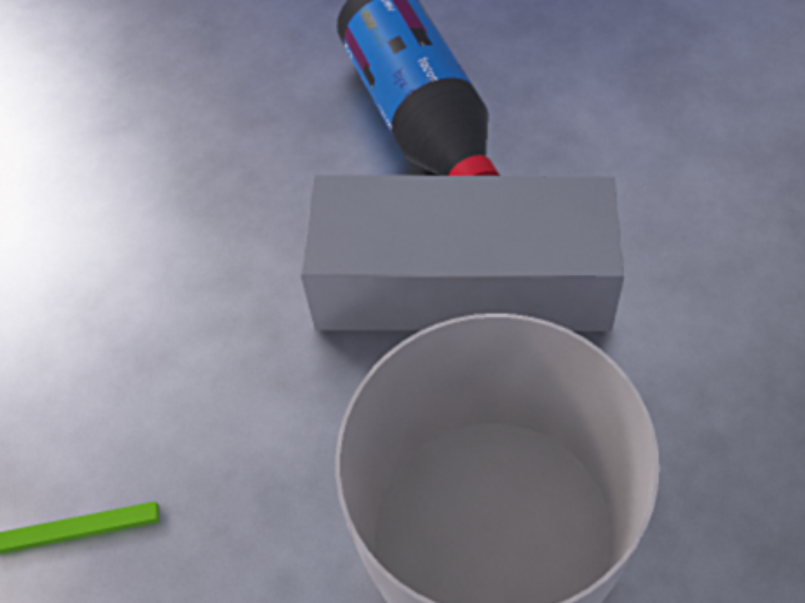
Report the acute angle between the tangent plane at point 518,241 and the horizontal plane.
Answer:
0°
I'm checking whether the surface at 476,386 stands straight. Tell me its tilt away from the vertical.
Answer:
4°
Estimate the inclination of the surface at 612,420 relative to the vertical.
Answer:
3°
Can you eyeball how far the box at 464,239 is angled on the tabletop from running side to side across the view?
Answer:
3°
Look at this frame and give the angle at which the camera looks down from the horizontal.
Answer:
58°
